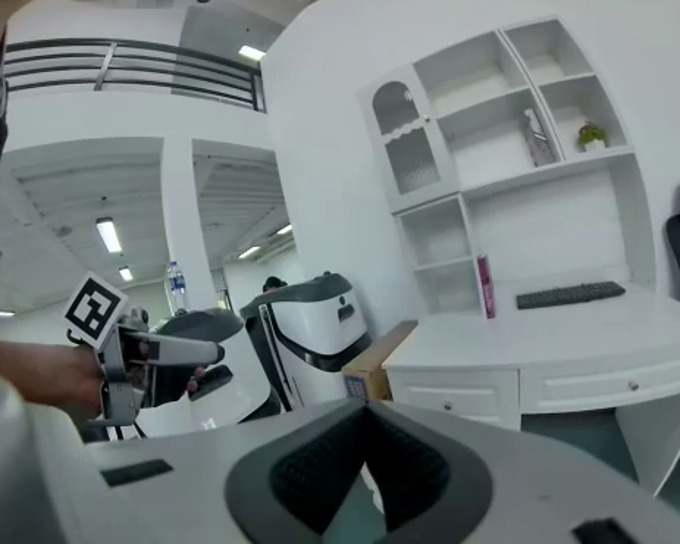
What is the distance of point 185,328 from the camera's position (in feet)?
2.195

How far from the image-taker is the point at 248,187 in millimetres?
3162

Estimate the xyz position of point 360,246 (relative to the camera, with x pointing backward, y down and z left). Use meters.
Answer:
(-1.507, -0.178, -0.139)

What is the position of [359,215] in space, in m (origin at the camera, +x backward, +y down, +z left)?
(-1.473, -0.384, -0.125)

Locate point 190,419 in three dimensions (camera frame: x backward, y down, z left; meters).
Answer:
(-0.576, 0.472, 0.509)

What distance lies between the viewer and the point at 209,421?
0.614 metres

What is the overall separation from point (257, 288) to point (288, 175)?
5.172m

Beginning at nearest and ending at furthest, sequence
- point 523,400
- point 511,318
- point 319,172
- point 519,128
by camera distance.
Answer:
point 523,400, point 511,318, point 519,128, point 319,172

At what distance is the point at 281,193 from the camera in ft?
12.143

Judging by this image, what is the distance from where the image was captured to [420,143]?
83.9cm

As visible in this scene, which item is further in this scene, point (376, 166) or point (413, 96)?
point (376, 166)

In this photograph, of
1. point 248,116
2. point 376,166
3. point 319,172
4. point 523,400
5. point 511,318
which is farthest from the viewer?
point 248,116

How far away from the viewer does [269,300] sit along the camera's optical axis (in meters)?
1.225

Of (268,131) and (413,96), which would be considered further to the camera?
(268,131)

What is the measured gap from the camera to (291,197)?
195.0 centimetres

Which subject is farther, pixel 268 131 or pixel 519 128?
pixel 268 131

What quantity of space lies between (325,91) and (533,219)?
66.50 inches

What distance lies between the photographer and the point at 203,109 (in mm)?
1558

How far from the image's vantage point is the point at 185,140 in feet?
4.767

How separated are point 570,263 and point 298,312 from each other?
53.66 inches

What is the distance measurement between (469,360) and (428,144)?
0.849 m

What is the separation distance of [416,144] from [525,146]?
52.9cm

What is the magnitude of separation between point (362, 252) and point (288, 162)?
3.719 ft
